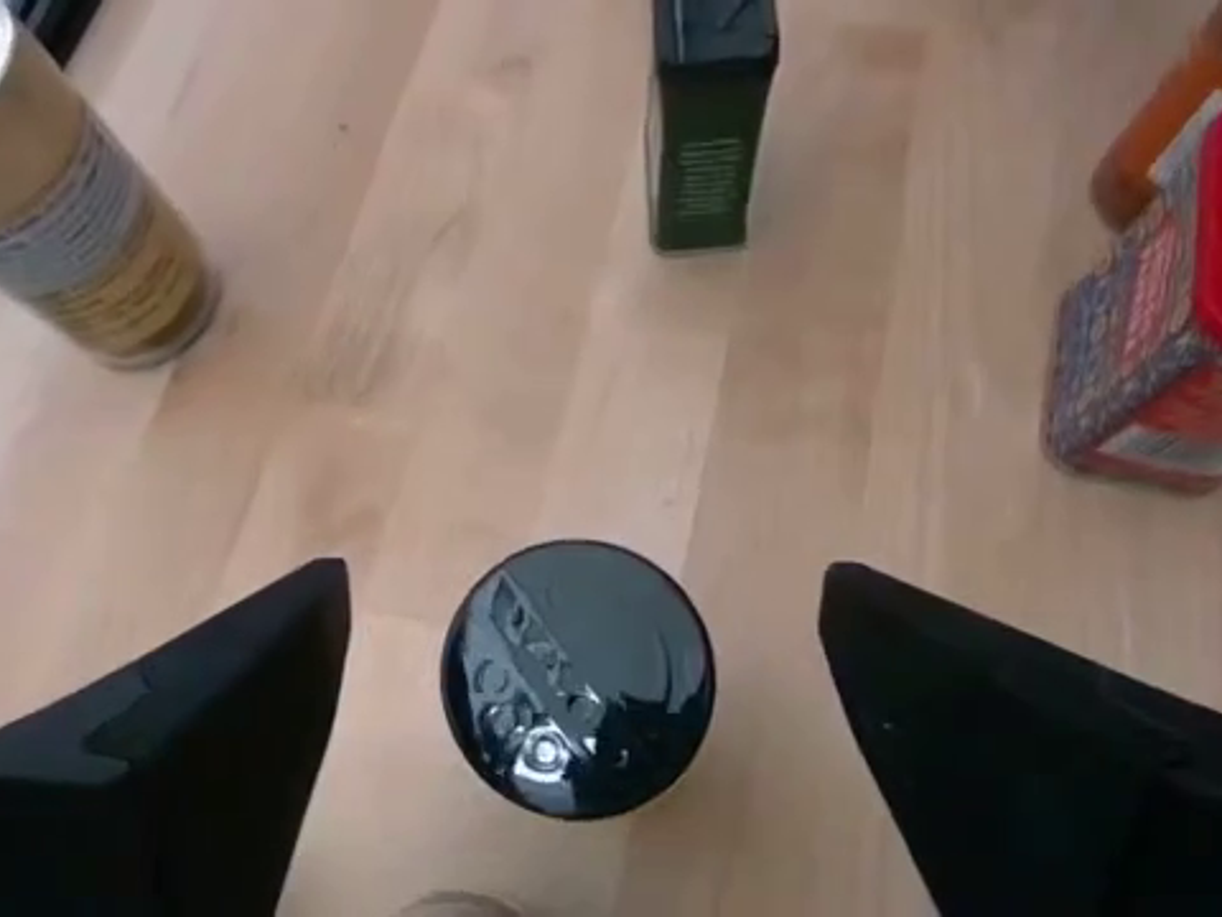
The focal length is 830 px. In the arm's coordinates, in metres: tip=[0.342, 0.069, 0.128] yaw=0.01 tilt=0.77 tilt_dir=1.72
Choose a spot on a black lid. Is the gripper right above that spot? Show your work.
Black lid: at (574, 653)
Where the gripper would land: (593, 642)
Gap right in the image ≈ -0.003 m
Gap up in the image ≈ -0.001 m
Image right, in the arm's axes = (cos(yaw), sin(yaw)) = (cos(0.01), sin(0.01)) = (1.000, 0.010)
Image up, in the arm's axes = (-sin(yaw), cos(yaw)) = (-0.010, 1.000)
Move = gap right × image right + gap up × image up = -0.003 × (1.000, 0.010) + (-0.001) × (-0.010, 1.000) = (-0.003, -0.001) m
Goal = tip + move = (0.342, 0.069) + (-0.003, -0.001) = (0.339, 0.068) m
Distance to move = √((-0.003)² + (-0.001)²) = 0.003 m
Lined up (within 0.02 m)? 0.003 < 0.02, so yes
